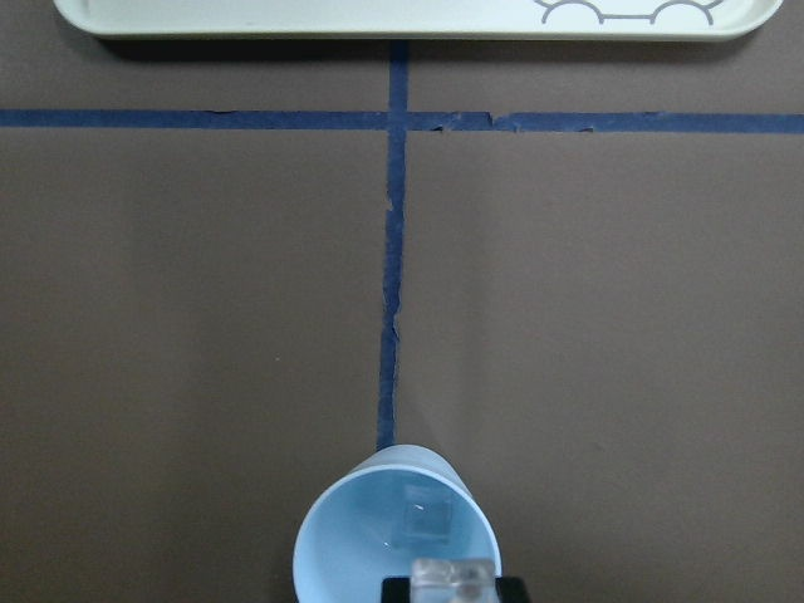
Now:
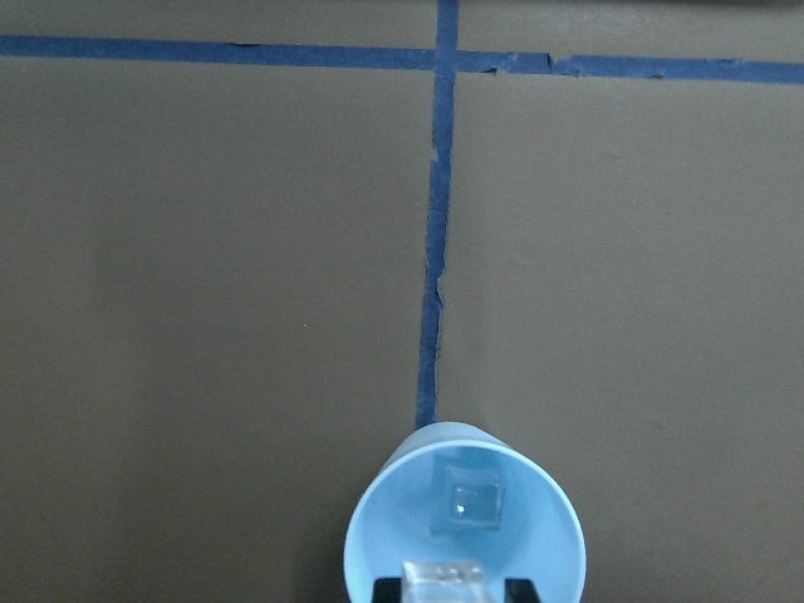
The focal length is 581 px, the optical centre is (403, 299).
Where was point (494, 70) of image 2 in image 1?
[441, 129]
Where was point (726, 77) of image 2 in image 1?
[651, 128]
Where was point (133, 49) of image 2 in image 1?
[125, 118]
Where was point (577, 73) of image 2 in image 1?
[515, 129]
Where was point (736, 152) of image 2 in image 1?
[662, 196]
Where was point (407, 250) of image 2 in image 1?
[366, 290]
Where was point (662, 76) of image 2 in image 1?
[592, 129]
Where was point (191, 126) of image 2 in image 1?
[176, 184]
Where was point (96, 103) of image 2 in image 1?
[93, 166]
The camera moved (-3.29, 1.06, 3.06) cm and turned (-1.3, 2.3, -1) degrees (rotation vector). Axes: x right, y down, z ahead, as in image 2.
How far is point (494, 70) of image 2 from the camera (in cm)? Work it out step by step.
In image 1: (441, 129)
Lens distortion: small
Without the rotation = (441, 129) rotated by (1.3, -2.3, 1) degrees = (421, 115)
Disparity in x = 421 − 494 = -73 px
Pixels from centre = 421 − 403 = 18 px
Depth = (focal length × move right − pixels from centre × move ahead) / disparity = (581 × (-3.29) − 18 × 3.06) / (-73) = (-1911.49 − 55.08) / (-73) = -1966.57 / (-73) = 26.9 cm
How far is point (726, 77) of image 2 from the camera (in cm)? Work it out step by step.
In image 1: (651, 128)
Lens distortion: small
Without the rotation = (651, 128) rotated by (1.3, -2.3, 1) degrees = (628, 121)
Disparity in x = 628 − 726 = -98 px
Pixels from centre = 628 − 403 = 225 px
Depth = (focal length × move right − pixels from centre × move ahead) / disparity = (581 × (-3.29) − 225 × 3.06) / (-98) = (-1911.49 − 688.5) / (-98) = -2599.99 / (-98) = 26.5 cm
